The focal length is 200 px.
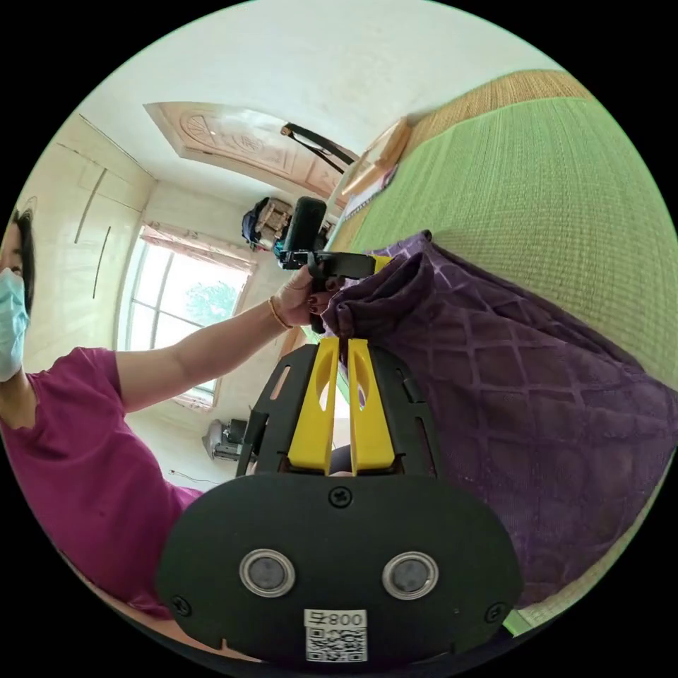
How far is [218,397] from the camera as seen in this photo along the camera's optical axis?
16.424 feet

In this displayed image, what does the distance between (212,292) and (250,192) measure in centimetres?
263.7

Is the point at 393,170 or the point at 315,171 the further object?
the point at 315,171

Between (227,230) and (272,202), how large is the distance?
5.636ft

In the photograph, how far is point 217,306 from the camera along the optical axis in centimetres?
451.1

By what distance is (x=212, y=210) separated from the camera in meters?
3.426

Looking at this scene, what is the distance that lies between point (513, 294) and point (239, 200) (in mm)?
5111

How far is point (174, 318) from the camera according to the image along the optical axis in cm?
427.1

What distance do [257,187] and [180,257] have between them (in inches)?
114.78

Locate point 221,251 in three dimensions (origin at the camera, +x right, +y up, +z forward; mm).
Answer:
(-2867, 2220, 3867)

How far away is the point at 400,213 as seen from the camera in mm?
653

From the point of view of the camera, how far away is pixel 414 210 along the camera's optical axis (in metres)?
0.569

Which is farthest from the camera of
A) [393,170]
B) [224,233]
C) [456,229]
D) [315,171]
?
[224,233]

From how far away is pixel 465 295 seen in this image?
289mm

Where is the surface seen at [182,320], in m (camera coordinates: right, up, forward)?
(-4.375, 0.676, 4.351)

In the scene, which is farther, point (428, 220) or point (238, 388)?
point (238, 388)

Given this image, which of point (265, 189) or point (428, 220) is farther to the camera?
point (265, 189)

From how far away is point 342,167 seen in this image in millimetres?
1581

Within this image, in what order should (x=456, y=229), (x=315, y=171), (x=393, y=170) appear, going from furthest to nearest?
(x=315, y=171) > (x=393, y=170) > (x=456, y=229)

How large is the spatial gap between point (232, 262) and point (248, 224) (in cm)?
148.6

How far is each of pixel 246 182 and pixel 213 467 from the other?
7.042 m

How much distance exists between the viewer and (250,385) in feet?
17.048

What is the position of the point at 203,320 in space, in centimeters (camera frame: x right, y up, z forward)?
(-374.7, 66.4, 452.6)
